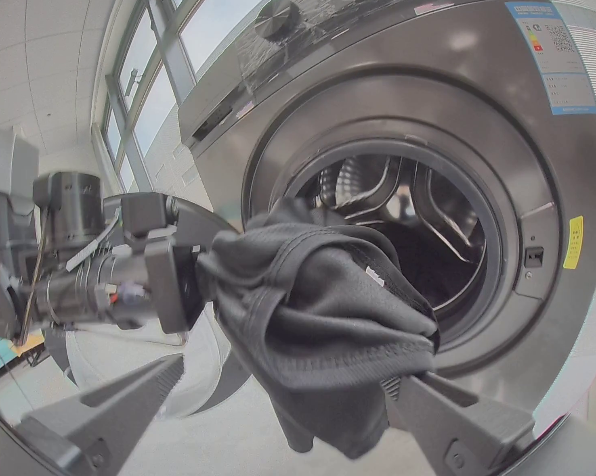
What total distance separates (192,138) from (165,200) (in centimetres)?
29.1

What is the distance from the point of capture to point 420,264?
47.7 centimetres

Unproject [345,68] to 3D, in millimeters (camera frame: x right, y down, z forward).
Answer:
(53, -175, 184)

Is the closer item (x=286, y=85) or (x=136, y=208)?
(x=136, y=208)

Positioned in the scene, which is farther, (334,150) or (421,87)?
(334,150)

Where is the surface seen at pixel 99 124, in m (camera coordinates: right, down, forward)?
(-3.176, -1.947, 2.298)

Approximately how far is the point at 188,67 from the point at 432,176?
62.27 inches

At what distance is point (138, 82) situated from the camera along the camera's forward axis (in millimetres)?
1389

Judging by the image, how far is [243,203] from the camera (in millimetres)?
352

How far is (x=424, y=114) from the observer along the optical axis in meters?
0.17

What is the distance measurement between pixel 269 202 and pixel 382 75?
22.8cm

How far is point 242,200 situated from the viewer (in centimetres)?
35.1

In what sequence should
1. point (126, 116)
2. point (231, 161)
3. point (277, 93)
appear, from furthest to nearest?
point (126, 116) → point (231, 161) → point (277, 93)

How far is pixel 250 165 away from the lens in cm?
30.9

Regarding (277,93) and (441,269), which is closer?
(277,93)

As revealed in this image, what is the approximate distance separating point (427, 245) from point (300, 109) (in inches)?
16.92

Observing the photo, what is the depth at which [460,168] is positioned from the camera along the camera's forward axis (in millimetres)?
174

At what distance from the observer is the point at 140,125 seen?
1.75m

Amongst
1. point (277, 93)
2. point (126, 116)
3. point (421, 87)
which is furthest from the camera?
point (126, 116)

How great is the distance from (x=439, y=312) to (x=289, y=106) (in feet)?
1.22

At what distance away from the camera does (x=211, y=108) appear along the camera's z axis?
0.29m

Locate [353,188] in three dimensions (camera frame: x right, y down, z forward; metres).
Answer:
(0.146, -0.128, 0.541)

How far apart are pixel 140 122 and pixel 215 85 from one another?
7.706 feet
